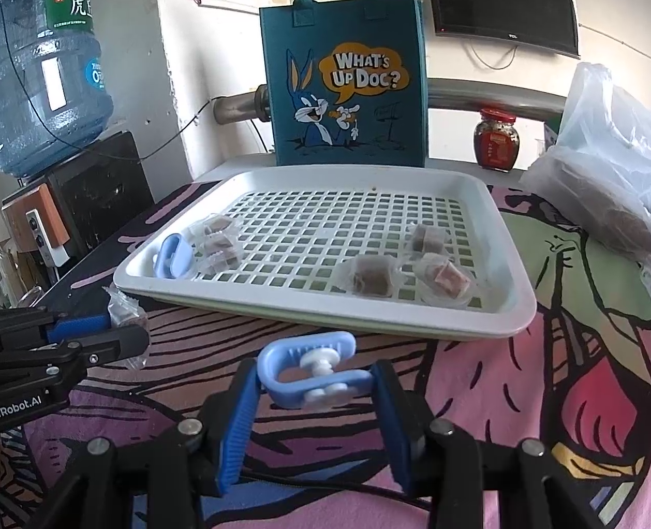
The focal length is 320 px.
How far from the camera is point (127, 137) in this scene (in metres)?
0.479

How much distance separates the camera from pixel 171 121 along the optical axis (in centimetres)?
50.7

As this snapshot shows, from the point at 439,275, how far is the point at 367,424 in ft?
0.312

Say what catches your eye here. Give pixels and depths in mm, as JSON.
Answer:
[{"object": "blue clip", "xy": [312, 370], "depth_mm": 115}]

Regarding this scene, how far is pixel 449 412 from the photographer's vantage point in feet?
0.480

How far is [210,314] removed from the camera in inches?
9.04

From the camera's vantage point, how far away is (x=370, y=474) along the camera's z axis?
0.407 feet

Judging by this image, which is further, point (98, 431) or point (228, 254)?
point (228, 254)

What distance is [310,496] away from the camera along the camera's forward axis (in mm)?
117

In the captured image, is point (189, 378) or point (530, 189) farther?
point (530, 189)

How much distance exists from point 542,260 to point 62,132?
64.1 cm

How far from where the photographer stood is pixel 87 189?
15.84 inches

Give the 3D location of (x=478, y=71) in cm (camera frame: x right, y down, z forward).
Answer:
(73.2, -93.2, 118.9)

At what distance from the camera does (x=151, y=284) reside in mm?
205

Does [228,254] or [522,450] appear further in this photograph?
[228,254]

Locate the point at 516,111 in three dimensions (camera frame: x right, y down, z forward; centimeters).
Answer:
(33.6, -27.6, 44.0)

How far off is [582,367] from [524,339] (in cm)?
4.8

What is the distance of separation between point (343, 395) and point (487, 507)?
9.2cm
